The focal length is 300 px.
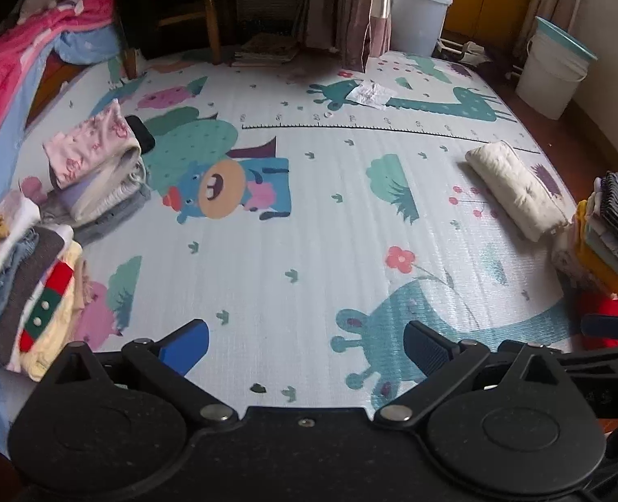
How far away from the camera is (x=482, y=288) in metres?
0.509

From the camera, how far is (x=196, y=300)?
46.8cm

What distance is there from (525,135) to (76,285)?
1380 millimetres

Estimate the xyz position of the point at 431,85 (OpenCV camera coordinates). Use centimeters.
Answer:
(46.4, -62.6, 95.0)

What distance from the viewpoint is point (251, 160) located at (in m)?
0.651

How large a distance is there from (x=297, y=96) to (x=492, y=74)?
112.3cm

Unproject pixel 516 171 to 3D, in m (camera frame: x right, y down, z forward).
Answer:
(0.515, -0.198, 0.604)

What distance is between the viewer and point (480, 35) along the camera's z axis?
1.200m

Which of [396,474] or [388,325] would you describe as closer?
[396,474]

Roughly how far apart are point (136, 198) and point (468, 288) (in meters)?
0.668

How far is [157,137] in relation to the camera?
2.298ft

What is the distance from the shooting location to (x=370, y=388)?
16.06 inches

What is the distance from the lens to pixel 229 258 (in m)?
0.514

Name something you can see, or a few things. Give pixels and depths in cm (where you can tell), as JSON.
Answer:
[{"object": "white bucket", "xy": [554, 67]}, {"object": "folded cream garment", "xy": [515, 190], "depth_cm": 57.8}, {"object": "white bin", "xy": [419, 19], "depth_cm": 96.1}, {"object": "cartoon play mat", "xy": [297, 243], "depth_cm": 53.8}, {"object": "crumpled white paper", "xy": [366, 94], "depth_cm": 84.9}]

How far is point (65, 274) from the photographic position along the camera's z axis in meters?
0.393

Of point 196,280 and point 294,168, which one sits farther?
point 294,168

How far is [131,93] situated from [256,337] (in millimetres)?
989

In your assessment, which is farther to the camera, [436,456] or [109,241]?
[109,241]
